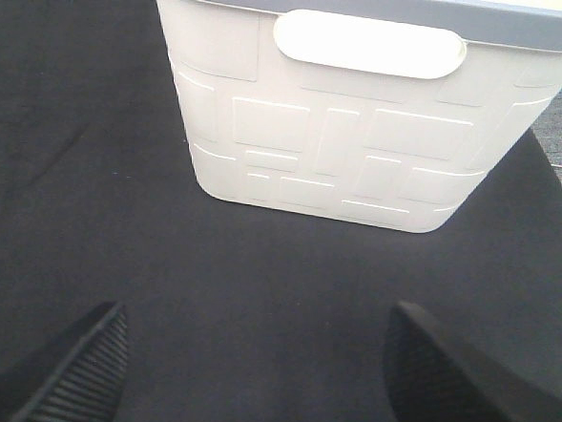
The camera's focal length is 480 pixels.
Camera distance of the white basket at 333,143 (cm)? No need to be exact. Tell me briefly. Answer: In this image, the depth of the white basket at 333,143 is roughly 30 cm.
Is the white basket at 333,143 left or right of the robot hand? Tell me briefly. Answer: Relative to the end effector, the white basket at 333,143 falls on the right.
